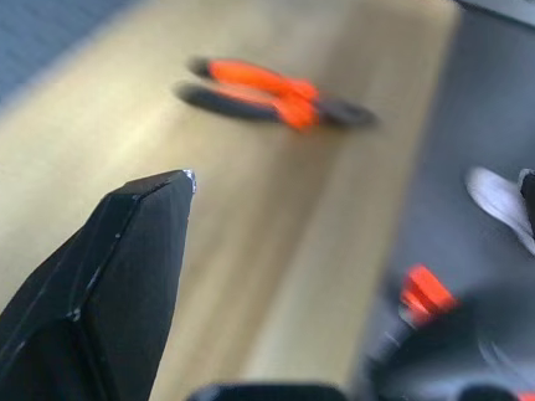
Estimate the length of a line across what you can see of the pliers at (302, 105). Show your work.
Real size ≈ 12.9 cm
Opposite edges: (220, 84), (373, 123)
Size in the image = √((373 - 220)² + (123 - 84)²) = 158 px
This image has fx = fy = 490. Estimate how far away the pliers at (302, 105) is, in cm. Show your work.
Distance from the camera = focal length · real size / size in the image = 490 · 12.9 / 158 = 40.0 cm
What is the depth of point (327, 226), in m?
0.333
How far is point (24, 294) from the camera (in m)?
0.063
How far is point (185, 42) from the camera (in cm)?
42.8
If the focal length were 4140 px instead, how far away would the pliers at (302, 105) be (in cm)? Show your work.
Distance from the camera = focal length · real size / size in the image = 4140 · 12.9 / 158 = 338.0 cm
